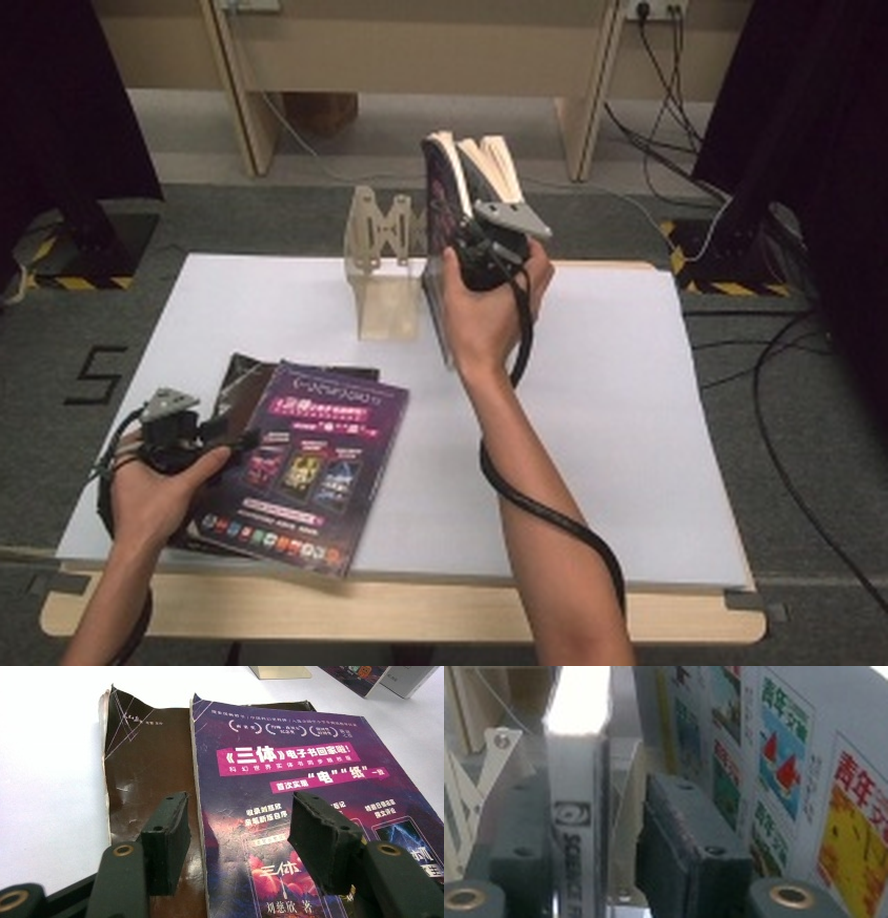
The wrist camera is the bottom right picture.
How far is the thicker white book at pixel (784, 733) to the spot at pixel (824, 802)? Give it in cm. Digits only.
1.9
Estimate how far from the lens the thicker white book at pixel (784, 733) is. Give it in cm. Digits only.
12.2
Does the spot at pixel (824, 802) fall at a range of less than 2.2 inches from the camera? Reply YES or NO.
NO
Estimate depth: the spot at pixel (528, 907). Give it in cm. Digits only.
7.4
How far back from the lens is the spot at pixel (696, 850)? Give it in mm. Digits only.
80
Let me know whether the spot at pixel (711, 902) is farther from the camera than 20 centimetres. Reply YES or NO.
NO
